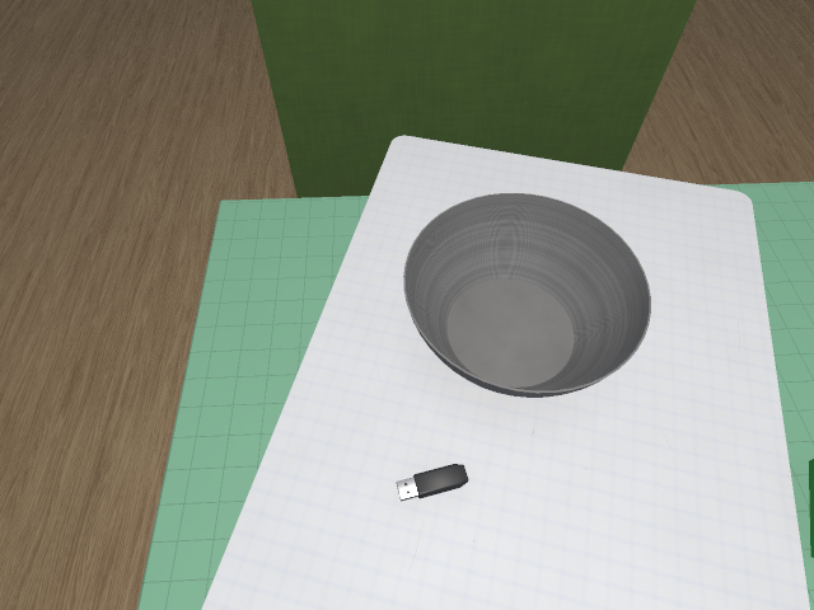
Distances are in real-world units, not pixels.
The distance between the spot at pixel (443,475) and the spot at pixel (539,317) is 5.9 in.
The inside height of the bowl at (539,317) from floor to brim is 2.5 in.
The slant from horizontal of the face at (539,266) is 57°.
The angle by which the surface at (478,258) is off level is 58°.
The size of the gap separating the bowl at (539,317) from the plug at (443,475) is 2.1 in.
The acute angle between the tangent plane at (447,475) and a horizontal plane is 0°.
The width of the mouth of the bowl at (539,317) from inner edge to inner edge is 6.4 in.
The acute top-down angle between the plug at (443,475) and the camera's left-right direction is 15°.
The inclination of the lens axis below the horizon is 56°.
